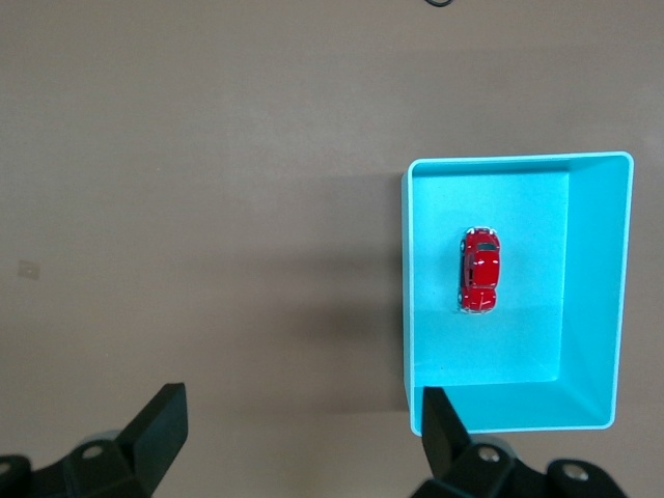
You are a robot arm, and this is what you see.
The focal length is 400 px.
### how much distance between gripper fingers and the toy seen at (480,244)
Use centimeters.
That's about 40.2 cm.

